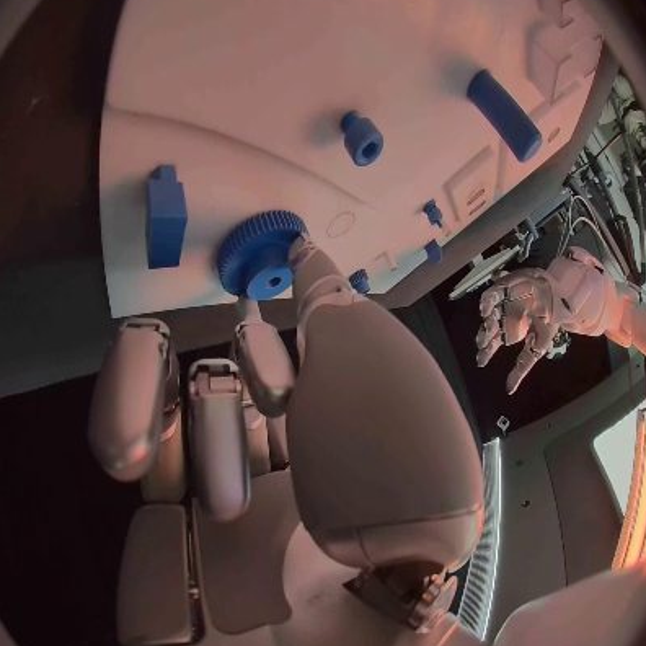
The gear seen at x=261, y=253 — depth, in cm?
Around 11.1 cm.
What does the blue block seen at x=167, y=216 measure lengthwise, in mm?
Around 30 mm.
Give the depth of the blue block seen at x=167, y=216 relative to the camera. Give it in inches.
Around 2.2 in.
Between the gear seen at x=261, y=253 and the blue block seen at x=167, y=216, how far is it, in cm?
Around 5.9 cm.
